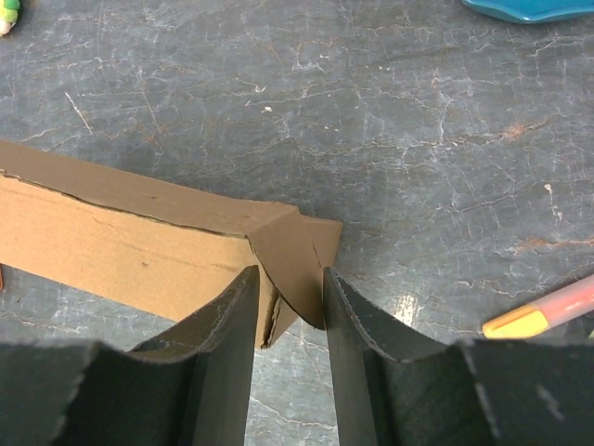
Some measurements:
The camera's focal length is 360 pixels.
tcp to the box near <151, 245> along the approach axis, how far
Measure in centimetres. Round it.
Around 2 centimetres.
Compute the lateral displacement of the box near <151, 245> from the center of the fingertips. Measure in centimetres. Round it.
Left: 7 centimetres.
